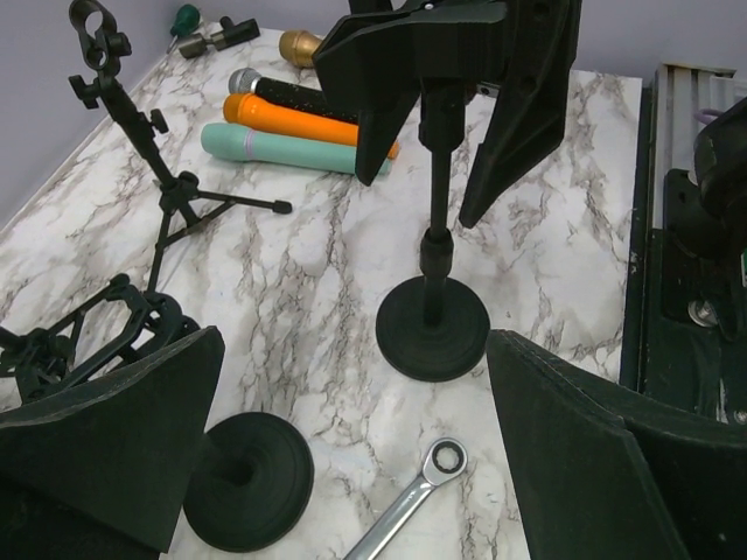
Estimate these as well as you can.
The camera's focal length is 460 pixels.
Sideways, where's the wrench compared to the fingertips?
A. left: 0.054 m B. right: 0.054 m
B. right: 0.054 m
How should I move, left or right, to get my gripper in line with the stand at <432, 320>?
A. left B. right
B. right
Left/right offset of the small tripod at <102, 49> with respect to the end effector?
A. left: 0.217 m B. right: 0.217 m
A. left: 0.217 m
